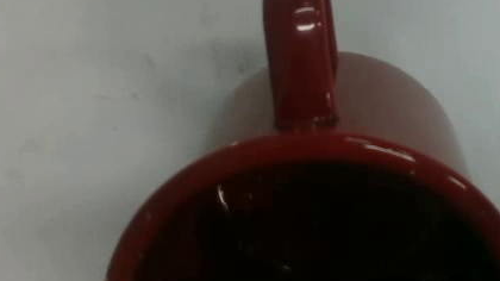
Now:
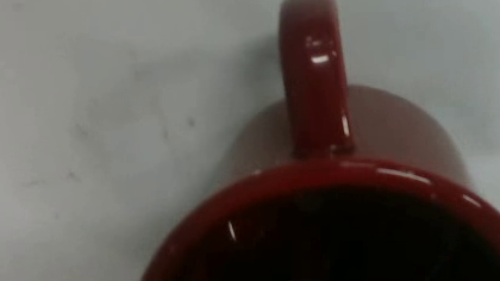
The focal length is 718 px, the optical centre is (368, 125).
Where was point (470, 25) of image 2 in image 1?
[489, 25]
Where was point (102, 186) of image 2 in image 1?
[159, 110]
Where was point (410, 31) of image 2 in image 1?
[437, 22]
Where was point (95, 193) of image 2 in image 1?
[152, 115]
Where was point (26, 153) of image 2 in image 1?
[102, 71]
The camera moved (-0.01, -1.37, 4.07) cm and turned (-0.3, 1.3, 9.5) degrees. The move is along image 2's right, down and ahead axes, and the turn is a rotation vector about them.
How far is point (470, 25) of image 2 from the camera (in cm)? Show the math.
Same point in image 1: (489, 25)
Lens distortion: small
Without the rotation = (489, 25) rotated by (0.3, -1.3, -9.5) degrees = (454, 4)
Shift in y = 4 − 25 = -21 px
Pixels from centre = 4 − 125 = -121 px
Depth = (focal length × move down − pixels from centre × move ahead) / shift = (718 × (-1.37) − (-121) × 4.07) / (-21) = (-983.66 − (-492.47)) / (-21) = -491.19 / (-21) = 23.4 cm
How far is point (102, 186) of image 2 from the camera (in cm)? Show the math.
Same point in image 1: (159, 110)
Lens distortion: small
Without the rotation = (159, 110) rotated by (0.3, -1.3, -9.5) degrees = (141, 142)
Shift in y = 142 − 186 = -44 px
Pixels from centre = 142 − 125 = 17 px
Depth = (focal length × move down − pixels from centre × move ahead) / shift = (718 × (-1.37) − 17 × 4.07) / (-44) = (-983.66 − 69.19) / (-44) = -1052.85 / (-44) = 23.9 cm
